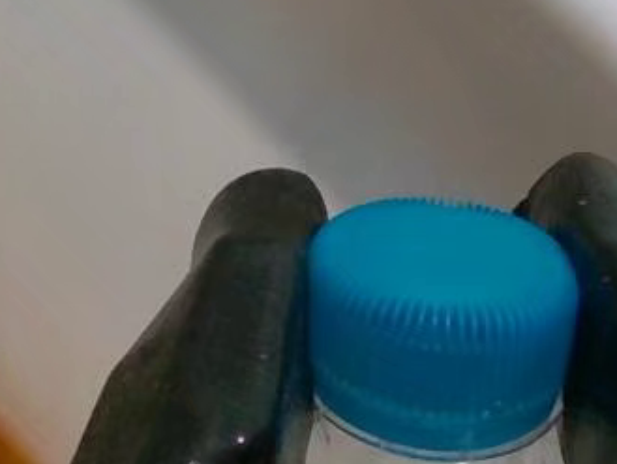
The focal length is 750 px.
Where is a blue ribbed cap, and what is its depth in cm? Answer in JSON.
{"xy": [443, 301], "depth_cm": 6.9}
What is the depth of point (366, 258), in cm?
7.4
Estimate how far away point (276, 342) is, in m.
0.06
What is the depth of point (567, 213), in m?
0.08
